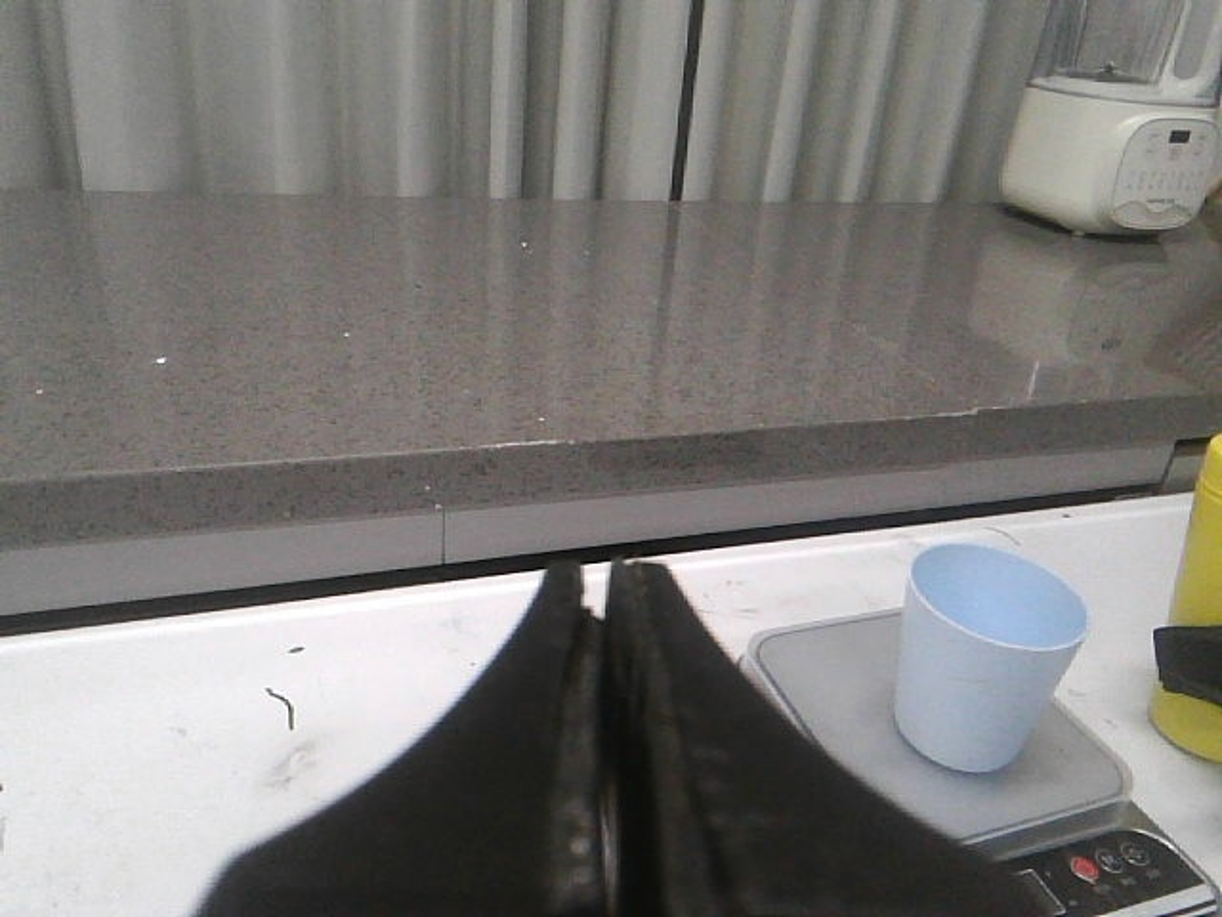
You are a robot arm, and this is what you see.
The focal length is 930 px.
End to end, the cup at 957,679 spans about 100 mm.
